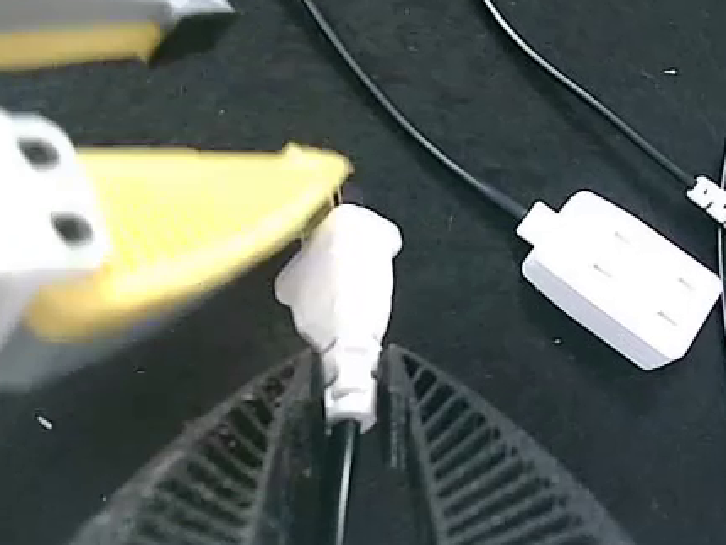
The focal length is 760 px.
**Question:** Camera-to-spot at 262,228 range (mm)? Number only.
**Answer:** 120

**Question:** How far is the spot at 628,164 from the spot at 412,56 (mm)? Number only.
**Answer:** 74

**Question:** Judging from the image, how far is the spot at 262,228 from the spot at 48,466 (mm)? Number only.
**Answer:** 112

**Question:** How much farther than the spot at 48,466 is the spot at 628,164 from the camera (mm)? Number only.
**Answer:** 36

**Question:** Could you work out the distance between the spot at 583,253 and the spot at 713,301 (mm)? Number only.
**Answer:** 37

